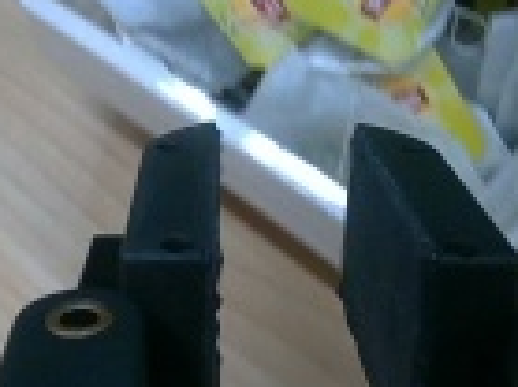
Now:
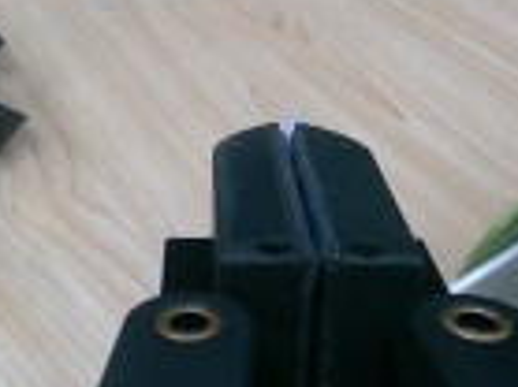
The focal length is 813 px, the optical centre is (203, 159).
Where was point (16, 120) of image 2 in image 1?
out of view
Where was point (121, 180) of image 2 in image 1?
out of view
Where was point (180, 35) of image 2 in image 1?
out of view
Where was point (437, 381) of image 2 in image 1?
on the gripper
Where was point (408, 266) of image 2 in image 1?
on the gripper
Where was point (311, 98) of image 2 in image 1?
out of view
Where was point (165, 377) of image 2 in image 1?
on the gripper
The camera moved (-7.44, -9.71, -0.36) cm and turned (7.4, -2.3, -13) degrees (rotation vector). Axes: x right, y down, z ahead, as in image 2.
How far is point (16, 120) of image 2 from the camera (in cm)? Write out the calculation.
Same point in image 1: out of view, so can't triangulate
Depth by eye ~ 34.5 cm
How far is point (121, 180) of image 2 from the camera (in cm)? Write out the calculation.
Same point in image 1: out of view, so can't triangulate
Depth by eye ~ 35.1 cm
